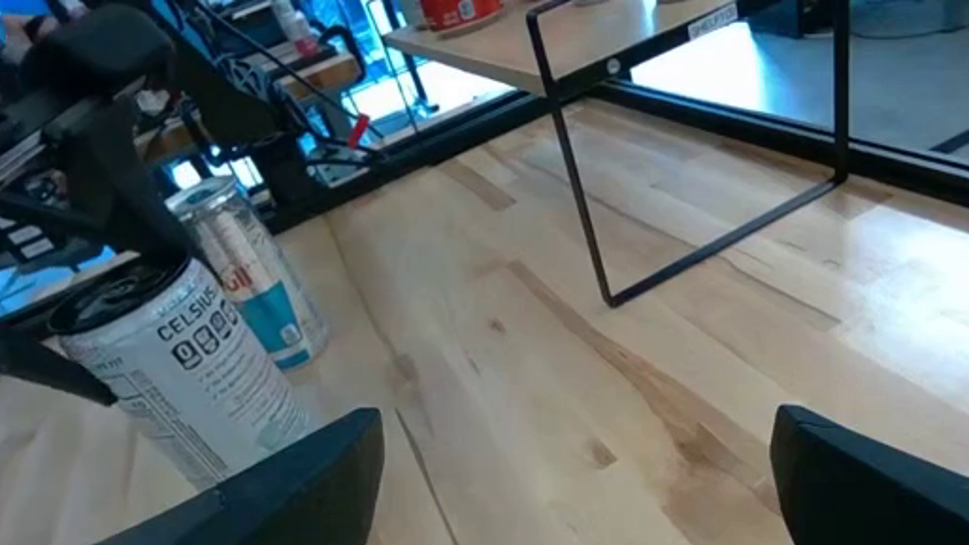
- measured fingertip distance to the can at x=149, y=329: 19.3 cm
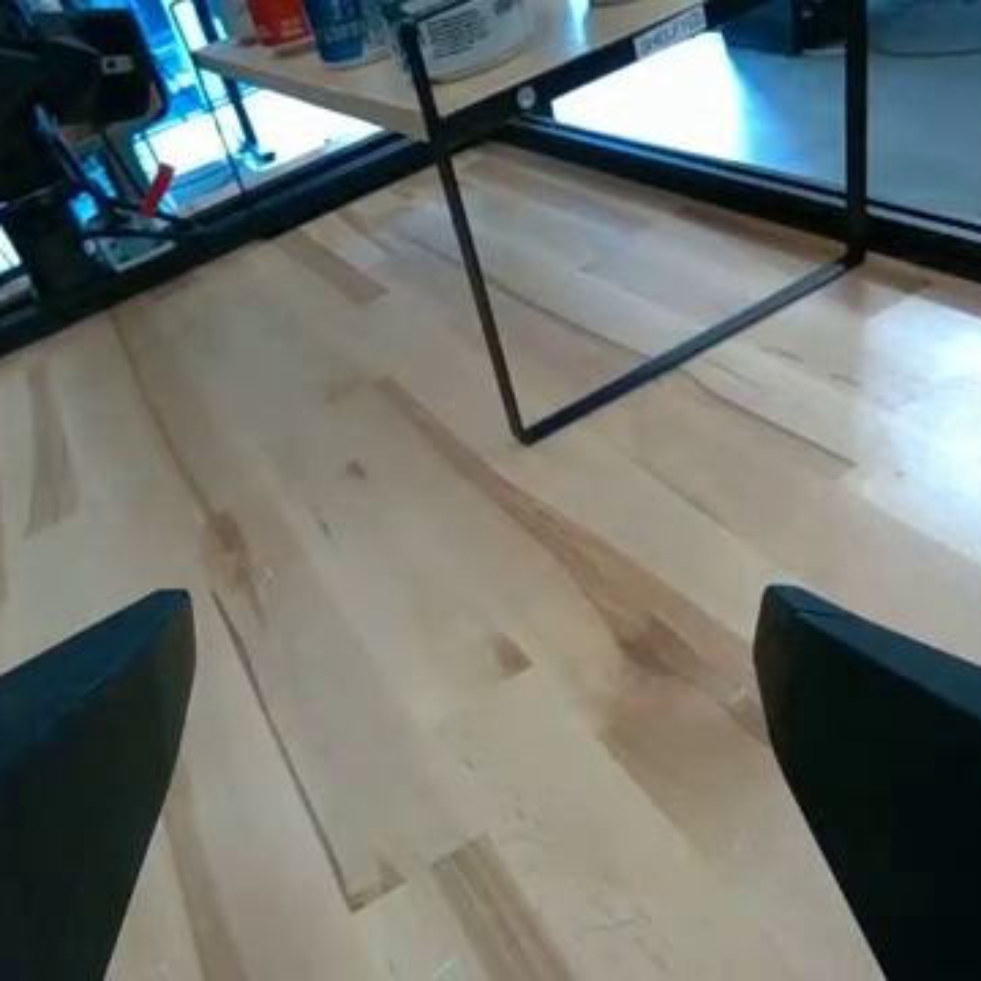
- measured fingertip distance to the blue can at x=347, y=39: 39.8 cm
